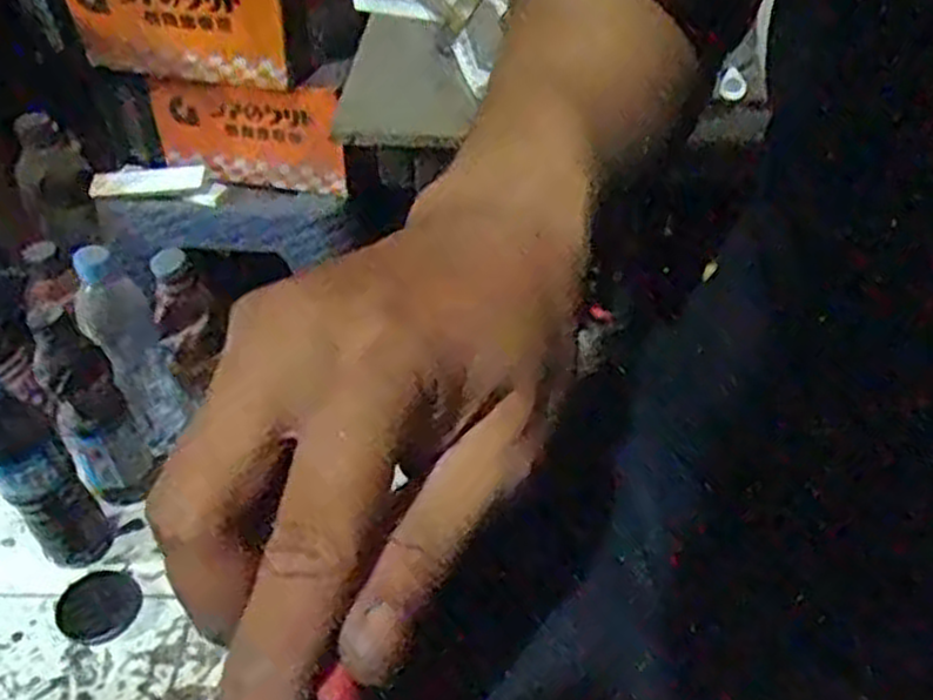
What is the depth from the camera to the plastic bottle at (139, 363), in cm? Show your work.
Edge pixels: (76, 250), (182, 431)
Real size across the view ≈ 20.5 cm
Apparent size = sqrt((182 - 76)^2 + (431 - 250)^2) = 210 px
Focal length ≈ 930 px
Distance from the camera = focal length * real size / apparent size = 930 * 20.5 / 210 = 90.8 cm
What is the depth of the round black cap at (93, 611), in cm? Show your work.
Edge pixels: (55, 606), (141, 606)
Real size across the view ≈ 7.9 cm
Apparent size = 141 - 55 = 86 px
Distance from the camera = focal length * real size / apparent size = 930 * 7.9 / 86 = 85.4 cm
